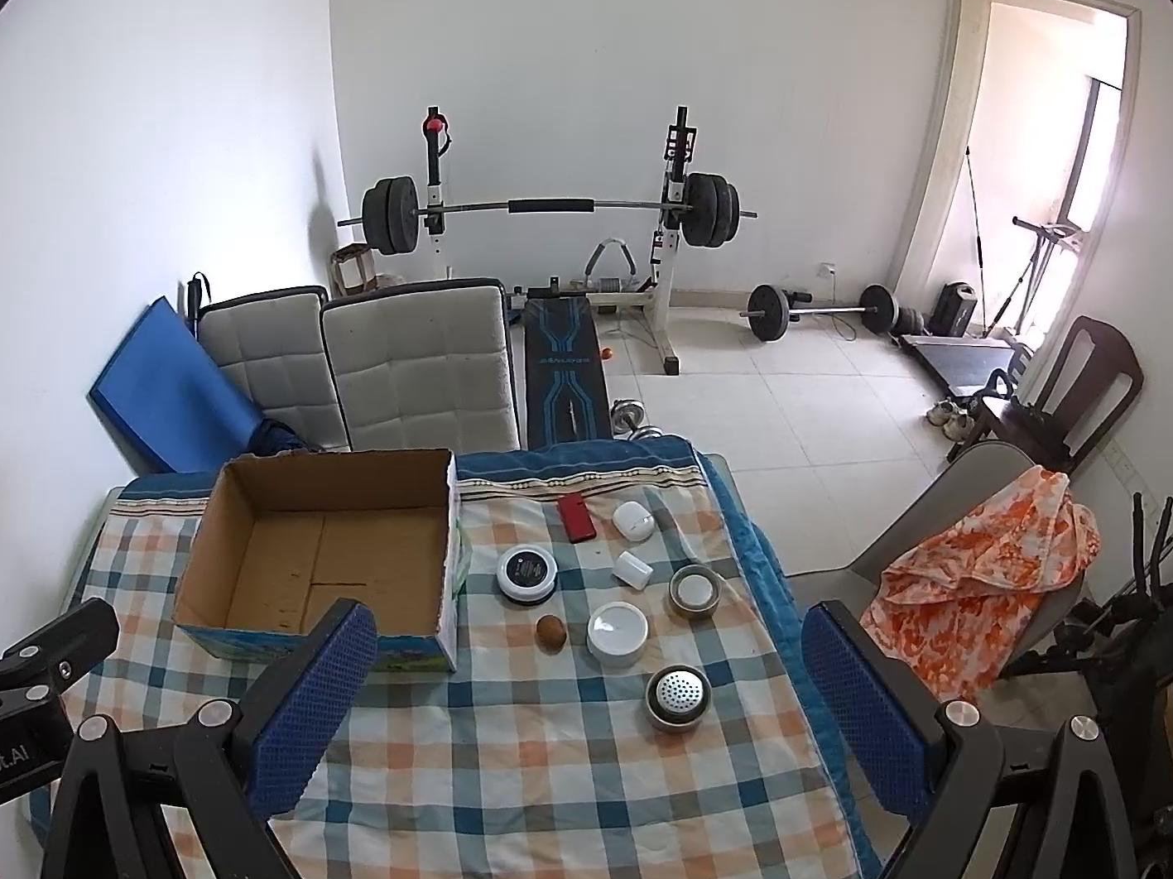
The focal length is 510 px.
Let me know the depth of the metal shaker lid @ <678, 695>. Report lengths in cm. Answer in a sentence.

The distance from the camera to the metal shaker lid @ <678, 695> is 46 centimeters.

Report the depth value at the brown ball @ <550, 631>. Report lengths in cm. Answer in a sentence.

The depth of the brown ball @ <550, 631> is 55 centimeters.

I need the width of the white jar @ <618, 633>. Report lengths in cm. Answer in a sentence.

The white jar @ <618, 633> is roughly 7 centimeters across.

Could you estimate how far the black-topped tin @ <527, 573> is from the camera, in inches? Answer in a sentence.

The camera is separated from the black-topped tin @ <527, 573> by 23 inches.

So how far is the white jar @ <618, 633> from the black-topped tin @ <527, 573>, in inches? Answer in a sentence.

From the white jar @ <618, 633> to the black-topped tin @ <527, 573> it is 5 inches.

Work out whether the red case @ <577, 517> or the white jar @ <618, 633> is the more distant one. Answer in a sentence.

Ranking the red case @ <577, 517> and the white jar @ <618, 633> by depth, the farther comes out as the red case.

